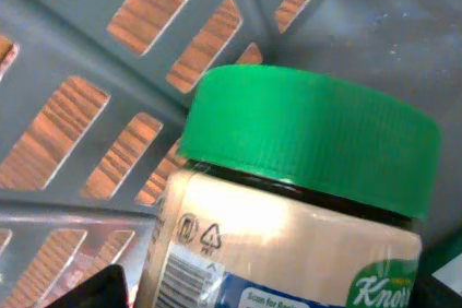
claw tip to the jar at (279, 275) distance - 0.03 metres.
